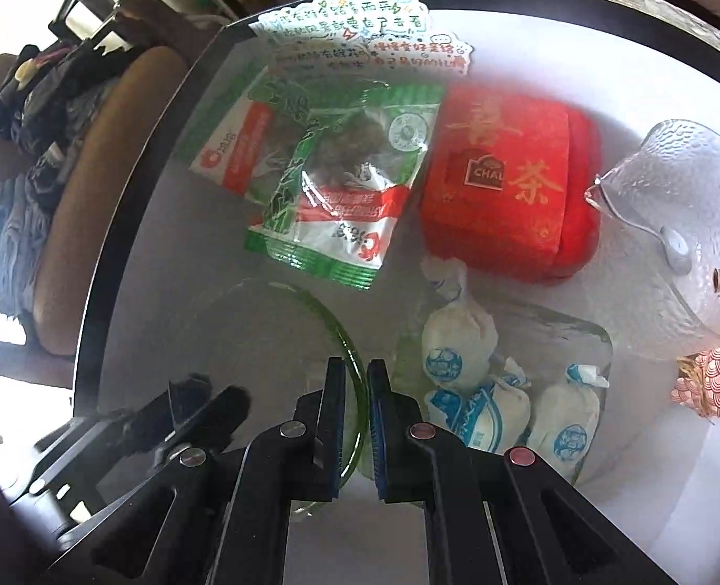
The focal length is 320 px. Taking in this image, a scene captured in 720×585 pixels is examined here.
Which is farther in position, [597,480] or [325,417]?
[597,480]

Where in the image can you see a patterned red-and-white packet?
[719,381]

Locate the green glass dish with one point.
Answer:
(277, 334)

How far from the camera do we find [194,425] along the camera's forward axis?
10.8 cm

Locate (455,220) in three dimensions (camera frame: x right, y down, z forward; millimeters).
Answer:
(36, -27, 117)

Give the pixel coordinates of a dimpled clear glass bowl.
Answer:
(692, 218)

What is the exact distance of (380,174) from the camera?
0.112 metres

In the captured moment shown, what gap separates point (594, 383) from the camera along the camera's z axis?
0.106 meters

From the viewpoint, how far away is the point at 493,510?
64 mm

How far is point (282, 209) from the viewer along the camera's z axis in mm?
126

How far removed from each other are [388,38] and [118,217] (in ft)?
0.495

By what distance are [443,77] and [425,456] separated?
15.4cm

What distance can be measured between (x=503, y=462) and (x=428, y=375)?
0.072 m

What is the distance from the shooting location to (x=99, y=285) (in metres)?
0.117

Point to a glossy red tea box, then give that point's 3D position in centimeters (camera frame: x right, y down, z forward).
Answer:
[508,187], at (5.6, -3.9, 10.8)

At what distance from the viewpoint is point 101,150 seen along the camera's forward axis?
448mm

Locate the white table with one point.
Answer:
[677, 513]

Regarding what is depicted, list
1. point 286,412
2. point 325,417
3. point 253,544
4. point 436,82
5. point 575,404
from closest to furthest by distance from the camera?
point 253,544, point 325,417, point 575,404, point 436,82, point 286,412

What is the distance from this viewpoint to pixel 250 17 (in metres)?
0.114

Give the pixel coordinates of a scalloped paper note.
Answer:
(361, 34)

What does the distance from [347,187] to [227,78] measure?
0.331 feet

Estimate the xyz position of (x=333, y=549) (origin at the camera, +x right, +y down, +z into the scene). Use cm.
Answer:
(-1.7, 17.4, 16.7)

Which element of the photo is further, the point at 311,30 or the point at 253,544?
the point at 311,30
